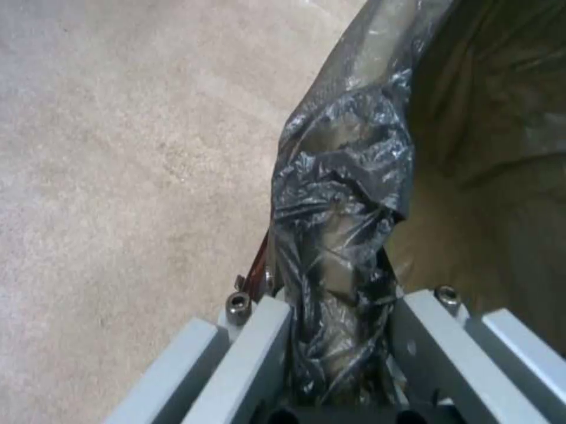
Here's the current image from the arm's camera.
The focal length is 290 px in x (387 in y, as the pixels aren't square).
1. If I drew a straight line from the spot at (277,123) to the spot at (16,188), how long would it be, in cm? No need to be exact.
The distance is about 43cm.
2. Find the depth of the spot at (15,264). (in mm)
Close to 355mm.
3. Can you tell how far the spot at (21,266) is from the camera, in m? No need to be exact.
Roughly 0.36m.
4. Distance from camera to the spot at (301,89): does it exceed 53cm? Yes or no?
yes
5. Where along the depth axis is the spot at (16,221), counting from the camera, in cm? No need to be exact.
Depth: 37cm.
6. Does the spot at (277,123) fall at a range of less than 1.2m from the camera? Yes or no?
yes
